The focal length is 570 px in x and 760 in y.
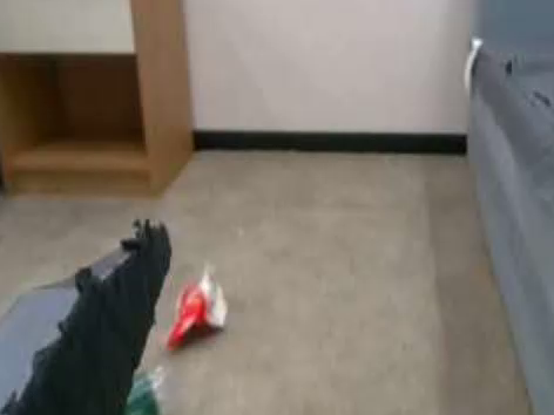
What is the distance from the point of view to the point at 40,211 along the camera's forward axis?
4.848 feet

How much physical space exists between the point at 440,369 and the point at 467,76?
607mm

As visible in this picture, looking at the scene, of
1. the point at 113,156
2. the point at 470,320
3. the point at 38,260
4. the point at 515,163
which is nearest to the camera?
the point at 515,163

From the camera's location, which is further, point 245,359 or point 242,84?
point 242,84

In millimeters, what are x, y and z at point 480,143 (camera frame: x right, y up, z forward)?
(420, 100, 1136)

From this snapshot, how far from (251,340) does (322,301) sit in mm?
159

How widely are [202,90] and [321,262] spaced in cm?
73.2

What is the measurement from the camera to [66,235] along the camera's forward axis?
4.474 feet

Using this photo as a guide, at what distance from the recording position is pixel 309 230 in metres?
1.321

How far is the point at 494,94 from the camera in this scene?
99.6 centimetres

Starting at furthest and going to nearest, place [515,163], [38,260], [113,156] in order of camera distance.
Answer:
[113,156]
[38,260]
[515,163]

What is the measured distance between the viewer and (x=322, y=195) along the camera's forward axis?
1.481 metres

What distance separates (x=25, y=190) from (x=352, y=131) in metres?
0.891

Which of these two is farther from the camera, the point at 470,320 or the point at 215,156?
the point at 215,156

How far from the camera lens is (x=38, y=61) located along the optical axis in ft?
5.470

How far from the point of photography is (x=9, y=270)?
1.242m

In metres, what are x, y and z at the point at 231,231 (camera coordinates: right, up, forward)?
(-0.098, -0.043, 1.334)

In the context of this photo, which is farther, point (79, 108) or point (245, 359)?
point (79, 108)

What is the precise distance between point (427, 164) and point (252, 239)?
597mm

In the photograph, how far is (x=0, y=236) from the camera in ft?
4.483

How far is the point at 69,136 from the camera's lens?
173.4 centimetres

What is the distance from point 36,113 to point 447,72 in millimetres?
1141

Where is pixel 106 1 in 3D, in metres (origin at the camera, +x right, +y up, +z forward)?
(-0.384, 0.353, 1.399)
